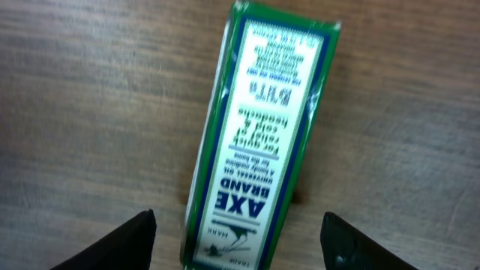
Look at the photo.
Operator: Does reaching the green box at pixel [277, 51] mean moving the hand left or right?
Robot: right
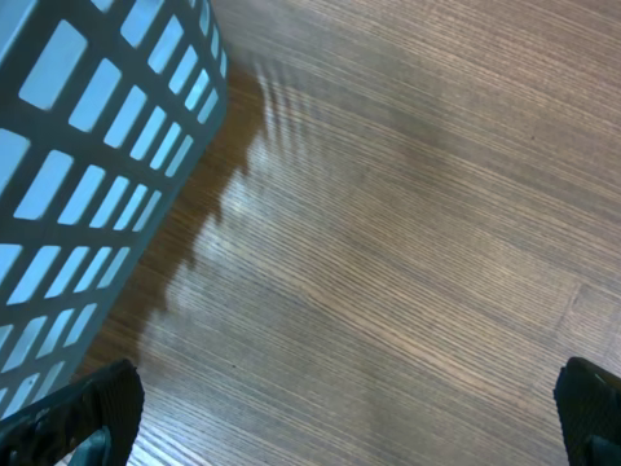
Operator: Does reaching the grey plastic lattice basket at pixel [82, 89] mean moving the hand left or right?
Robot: left
